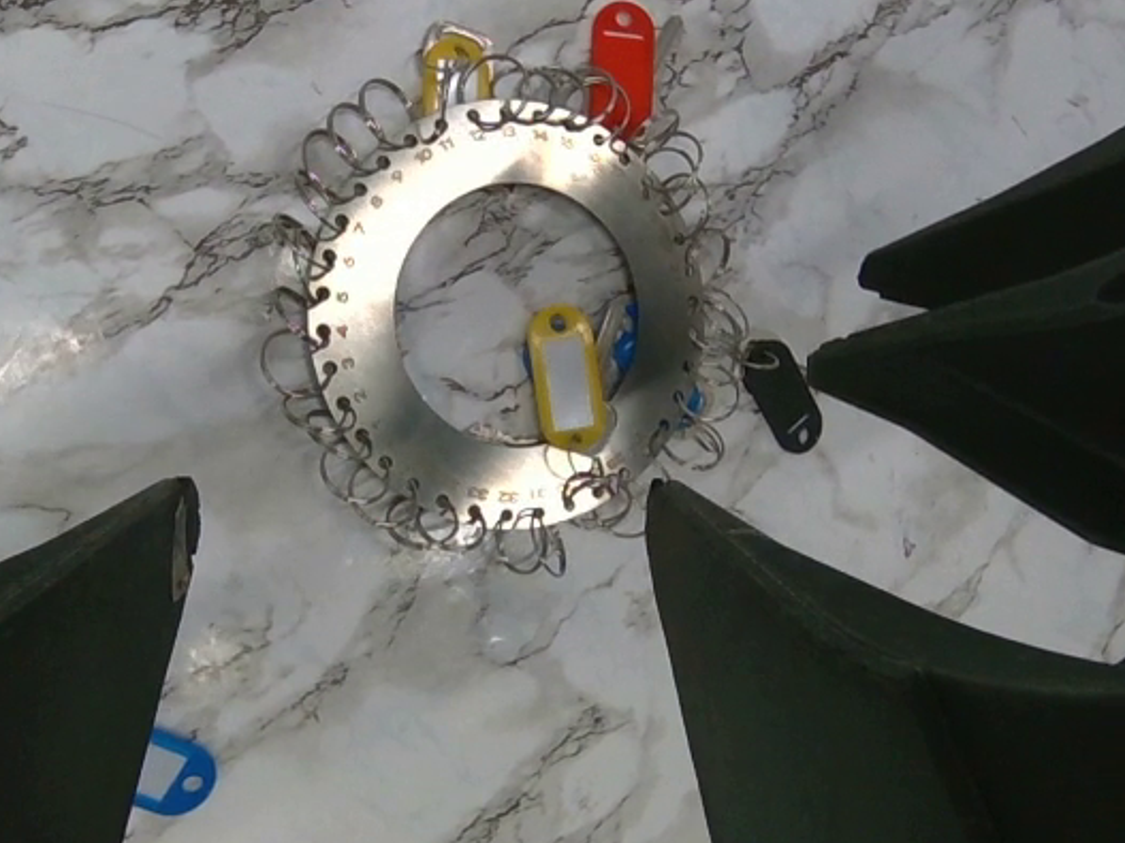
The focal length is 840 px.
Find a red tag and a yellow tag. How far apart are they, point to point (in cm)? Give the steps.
Red tag: pixel (622, 33), depth ~ 28.8 cm
Yellow tag: pixel (564, 361), depth ~ 27.7 cm
Difference in the image plane ~ 11.6 cm
Depth difference = 28.8 - 27.7 = 1.1 cm
Total distance = sqrt(difference in the image plane**2 + depth difference**2) = sqrt(11.6**2 + 1.1**2) = 11.7 cm
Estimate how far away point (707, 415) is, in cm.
30.8
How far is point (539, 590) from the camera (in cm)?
28.6
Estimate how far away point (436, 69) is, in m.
0.265
